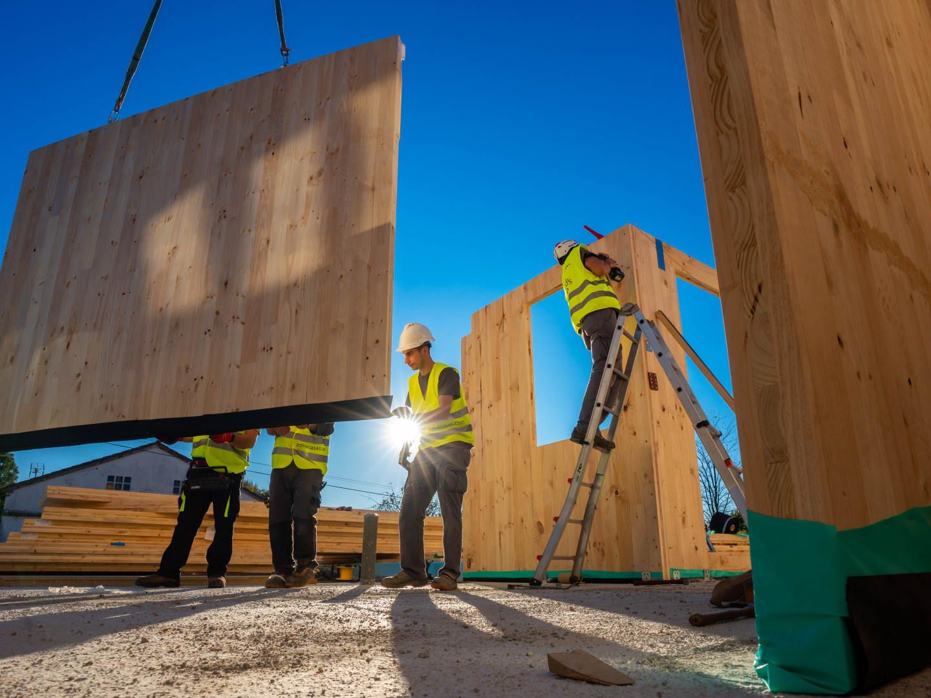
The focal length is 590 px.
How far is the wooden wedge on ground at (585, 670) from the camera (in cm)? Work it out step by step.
Endpoints: (547, 662), (633, 679)
True span ≈ 21.5 cm
Apparent span = √((633 − 547)² + (679 − 662)²) = 88 px
Depth = focal length × true span ÷ apparent span = 590 × 21.5 ÷ 88 = 144.1 cm
